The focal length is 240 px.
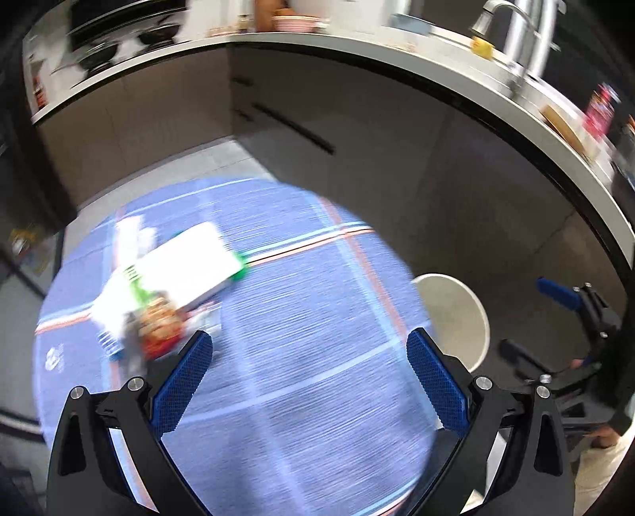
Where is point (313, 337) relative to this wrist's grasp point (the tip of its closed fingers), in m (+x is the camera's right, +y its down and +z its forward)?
(0.002, 0.037, 0.106)

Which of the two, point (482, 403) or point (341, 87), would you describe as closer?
point (482, 403)

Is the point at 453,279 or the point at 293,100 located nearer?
the point at 453,279

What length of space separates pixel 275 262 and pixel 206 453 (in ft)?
0.732

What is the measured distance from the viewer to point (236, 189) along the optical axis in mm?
353

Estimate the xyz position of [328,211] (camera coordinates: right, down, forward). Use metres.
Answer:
(0.025, -0.078, 0.340)

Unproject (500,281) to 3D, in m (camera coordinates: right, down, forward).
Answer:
(0.469, 0.037, 0.471)

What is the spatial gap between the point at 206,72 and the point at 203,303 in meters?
1.507

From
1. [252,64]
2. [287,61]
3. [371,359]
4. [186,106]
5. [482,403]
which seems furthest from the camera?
[186,106]

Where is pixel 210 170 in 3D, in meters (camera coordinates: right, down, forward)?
(-0.600, -0.569, 1.288)

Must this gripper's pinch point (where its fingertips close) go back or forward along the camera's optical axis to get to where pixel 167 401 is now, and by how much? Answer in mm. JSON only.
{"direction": "back", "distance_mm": 65}

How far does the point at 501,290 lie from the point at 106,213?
182.6cm

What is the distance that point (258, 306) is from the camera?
25.1cm

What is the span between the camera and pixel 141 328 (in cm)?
17.2

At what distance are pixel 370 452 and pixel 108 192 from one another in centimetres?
182.7

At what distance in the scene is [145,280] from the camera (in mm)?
210

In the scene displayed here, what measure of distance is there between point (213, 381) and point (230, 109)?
1.661 meters

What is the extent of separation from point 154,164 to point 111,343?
5.060 ft

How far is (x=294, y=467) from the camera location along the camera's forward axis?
0.162 metres

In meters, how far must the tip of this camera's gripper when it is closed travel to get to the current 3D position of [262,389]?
0.116

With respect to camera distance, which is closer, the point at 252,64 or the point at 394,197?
the point at 394,197

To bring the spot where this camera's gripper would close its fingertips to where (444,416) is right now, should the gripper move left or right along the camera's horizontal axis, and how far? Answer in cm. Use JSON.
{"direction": "right", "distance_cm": 4.8}

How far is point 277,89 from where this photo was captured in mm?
840

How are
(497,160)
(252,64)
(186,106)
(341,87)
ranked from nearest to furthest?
1. (497,160)
2. (341,87)
3. (252,64)
4. (186,106)

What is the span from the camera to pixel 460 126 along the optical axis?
0.391m

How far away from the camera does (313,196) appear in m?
0.358

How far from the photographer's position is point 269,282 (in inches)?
10.58
